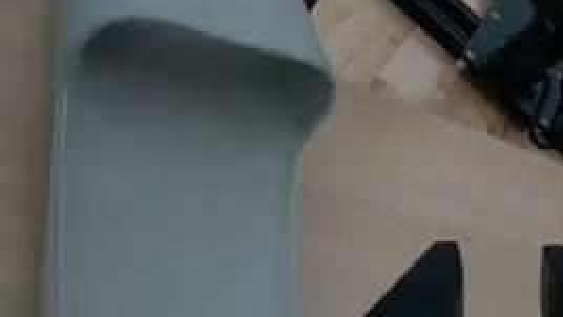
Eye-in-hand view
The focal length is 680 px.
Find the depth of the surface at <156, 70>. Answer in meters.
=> 0.27m
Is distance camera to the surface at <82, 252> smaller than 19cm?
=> no
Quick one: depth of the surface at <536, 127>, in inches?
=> 28in
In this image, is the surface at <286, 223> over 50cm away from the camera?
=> no
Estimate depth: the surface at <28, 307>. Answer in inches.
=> 10in
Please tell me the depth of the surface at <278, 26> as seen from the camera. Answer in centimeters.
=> 28cm
